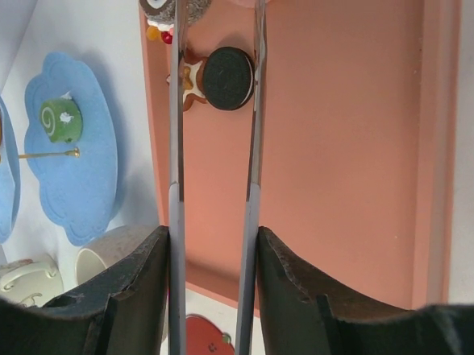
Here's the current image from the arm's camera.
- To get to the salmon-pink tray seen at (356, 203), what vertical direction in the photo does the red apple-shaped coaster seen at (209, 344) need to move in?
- up
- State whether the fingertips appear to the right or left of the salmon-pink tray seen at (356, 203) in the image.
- left
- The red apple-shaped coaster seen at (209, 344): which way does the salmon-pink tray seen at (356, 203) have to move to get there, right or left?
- left
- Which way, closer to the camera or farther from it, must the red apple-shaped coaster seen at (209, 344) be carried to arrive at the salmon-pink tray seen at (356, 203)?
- closer
